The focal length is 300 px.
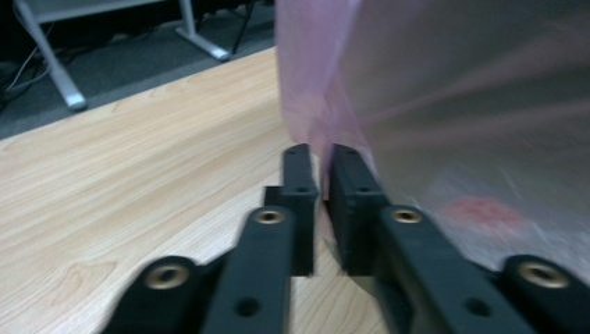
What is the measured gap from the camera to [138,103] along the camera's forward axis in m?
0.321

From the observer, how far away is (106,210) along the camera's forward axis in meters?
0.225

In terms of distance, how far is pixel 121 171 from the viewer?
25.2 cm

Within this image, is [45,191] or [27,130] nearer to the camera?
[45,191]

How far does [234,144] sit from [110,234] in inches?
4.92

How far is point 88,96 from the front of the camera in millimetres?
1411

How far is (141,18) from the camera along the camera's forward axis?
1.851 meters

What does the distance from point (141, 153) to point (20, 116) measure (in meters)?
1.450

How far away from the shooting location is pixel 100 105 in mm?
1374

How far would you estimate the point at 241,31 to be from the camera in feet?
5.913

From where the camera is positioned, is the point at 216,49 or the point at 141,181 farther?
the point at 216,49

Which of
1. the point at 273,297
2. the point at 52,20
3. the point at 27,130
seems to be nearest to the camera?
the point at 273,297

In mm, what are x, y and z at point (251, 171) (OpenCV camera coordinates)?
(-38, 4, 262)

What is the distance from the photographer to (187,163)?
264 millimetres

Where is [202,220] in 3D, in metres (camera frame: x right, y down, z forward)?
(-0.069, 0.040, 0.225)

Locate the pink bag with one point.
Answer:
(451, 91)

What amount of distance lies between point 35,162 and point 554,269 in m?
0.333

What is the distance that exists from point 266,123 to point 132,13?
6.464 ft
